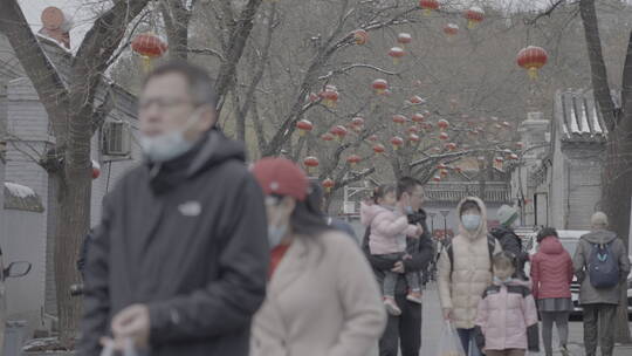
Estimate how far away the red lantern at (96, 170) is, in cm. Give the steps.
Edge pixels: (93, 159), (95, 179)
Physical span ~ 31.2 cm
Apparent span = sqrt((95 - 93)**2 + (179 - 159)**2) = 20 px
Focal length ~ 1250 px
Distance = focal length * physical span / apparent span = 1250 * 31.2 / 20 = 1950.0 cm
